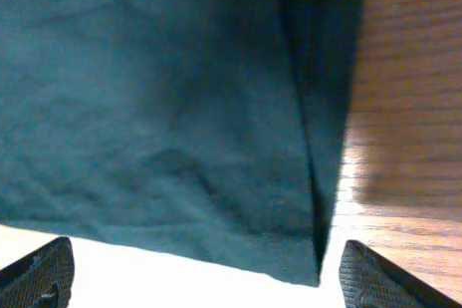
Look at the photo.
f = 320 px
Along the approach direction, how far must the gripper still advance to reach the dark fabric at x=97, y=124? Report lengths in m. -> 0.058 metres ahead.
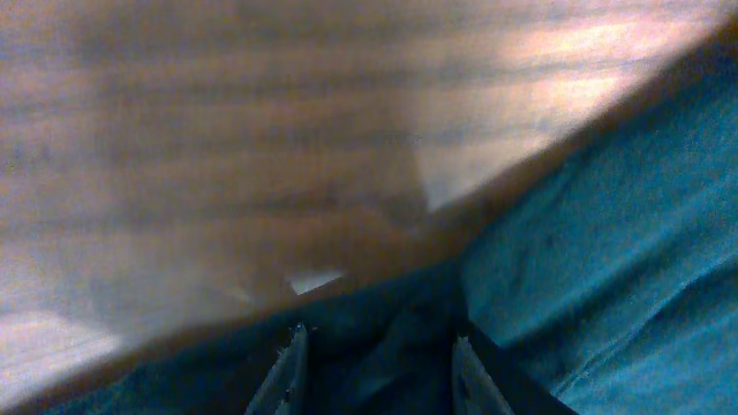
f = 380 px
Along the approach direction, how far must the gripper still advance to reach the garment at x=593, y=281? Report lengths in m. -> 0.009 metres ahead.
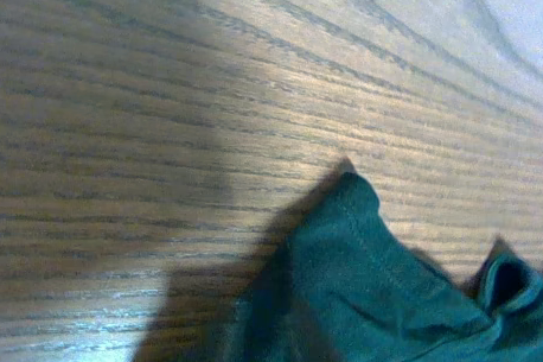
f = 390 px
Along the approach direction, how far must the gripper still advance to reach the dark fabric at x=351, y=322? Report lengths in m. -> 0.035 metres ahead.
